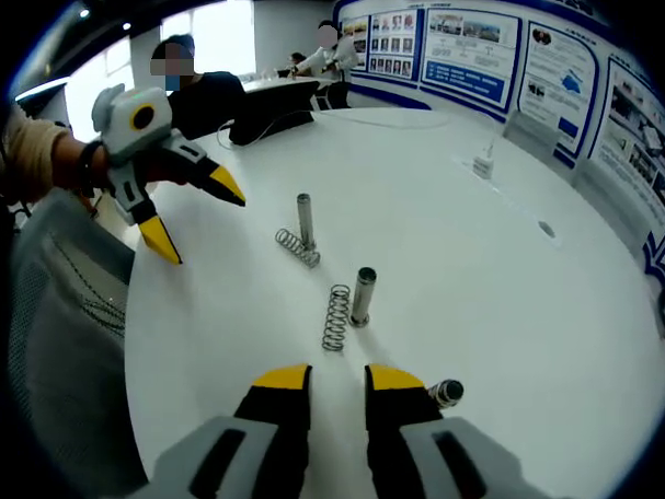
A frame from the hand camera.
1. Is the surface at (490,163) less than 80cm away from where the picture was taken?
Yes
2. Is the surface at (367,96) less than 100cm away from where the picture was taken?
No
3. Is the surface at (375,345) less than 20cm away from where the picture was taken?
Yes
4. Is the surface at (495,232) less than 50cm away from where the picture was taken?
Yes
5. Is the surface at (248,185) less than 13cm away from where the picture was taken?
No
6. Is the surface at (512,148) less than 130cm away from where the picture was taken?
Yes
